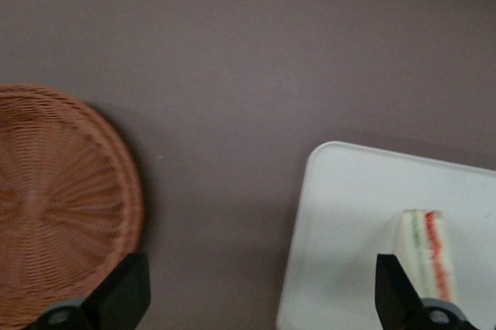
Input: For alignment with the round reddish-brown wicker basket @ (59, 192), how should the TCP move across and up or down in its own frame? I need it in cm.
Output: left: 28.2 / down: 7.1
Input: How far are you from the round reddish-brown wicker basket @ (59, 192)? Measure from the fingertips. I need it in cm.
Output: 42.6
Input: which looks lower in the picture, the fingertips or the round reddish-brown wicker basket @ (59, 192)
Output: the fingertips
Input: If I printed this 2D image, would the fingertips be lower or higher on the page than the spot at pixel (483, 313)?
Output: higher
